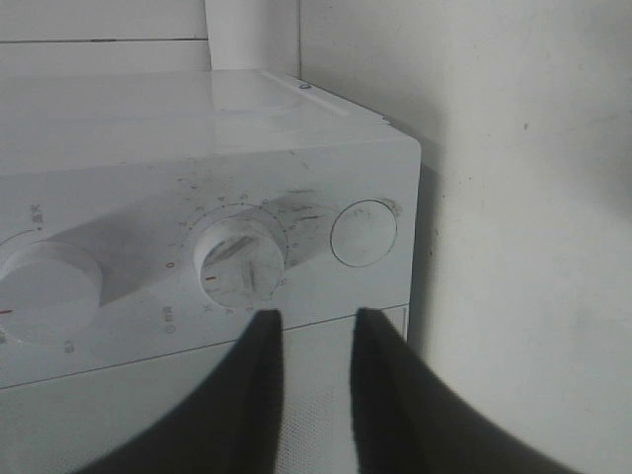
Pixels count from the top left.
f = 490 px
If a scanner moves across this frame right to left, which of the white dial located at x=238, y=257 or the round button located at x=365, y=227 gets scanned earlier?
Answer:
the round button
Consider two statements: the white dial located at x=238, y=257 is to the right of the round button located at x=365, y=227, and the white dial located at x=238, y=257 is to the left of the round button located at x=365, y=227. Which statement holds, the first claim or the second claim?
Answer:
the second claim
